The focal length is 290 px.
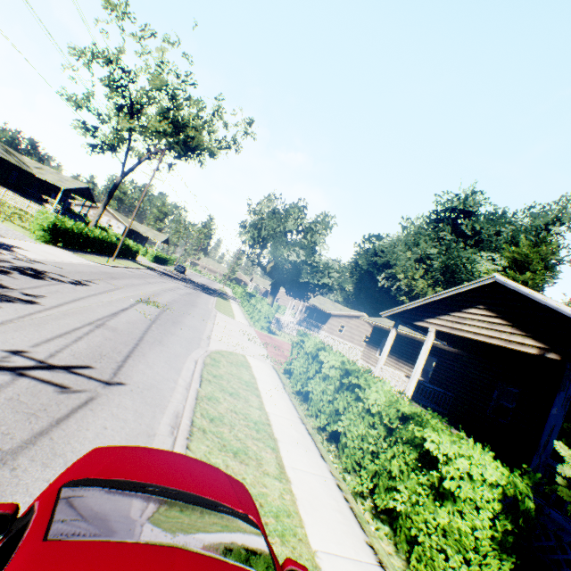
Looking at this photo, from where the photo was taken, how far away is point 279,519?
411 cm

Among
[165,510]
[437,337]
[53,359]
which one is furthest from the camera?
[437,337]

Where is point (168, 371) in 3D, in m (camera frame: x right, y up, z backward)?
(-3.21, -2.36, -7.82)

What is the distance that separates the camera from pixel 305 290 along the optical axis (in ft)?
106

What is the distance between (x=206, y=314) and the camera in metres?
20.1

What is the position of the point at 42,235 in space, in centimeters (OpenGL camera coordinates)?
(-1662, 345, -1952)

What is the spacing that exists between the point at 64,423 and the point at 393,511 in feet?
18.8

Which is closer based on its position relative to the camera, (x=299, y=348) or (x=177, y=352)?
(x=177, y=352)

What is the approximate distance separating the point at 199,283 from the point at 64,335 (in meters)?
45.5

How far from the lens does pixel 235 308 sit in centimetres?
3294

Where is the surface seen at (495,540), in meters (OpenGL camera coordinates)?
(2.87, -3.48, -3.90)

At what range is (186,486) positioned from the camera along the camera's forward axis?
2.61m

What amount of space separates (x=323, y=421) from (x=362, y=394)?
1966 mm

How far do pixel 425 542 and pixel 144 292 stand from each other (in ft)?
60.0

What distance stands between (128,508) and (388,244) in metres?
59.1

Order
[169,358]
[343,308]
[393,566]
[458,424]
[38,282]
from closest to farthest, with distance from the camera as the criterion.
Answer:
[393,566] → [169,358] → [38,282] → [458,424] → [343,308]

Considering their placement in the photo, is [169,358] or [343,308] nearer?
[169,358]

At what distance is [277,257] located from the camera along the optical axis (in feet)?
83.3

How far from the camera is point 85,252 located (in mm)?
24234

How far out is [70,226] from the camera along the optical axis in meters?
21.8

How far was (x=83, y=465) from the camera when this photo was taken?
2.45 meters

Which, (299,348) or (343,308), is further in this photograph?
(343,308)

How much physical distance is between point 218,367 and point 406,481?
6467mm
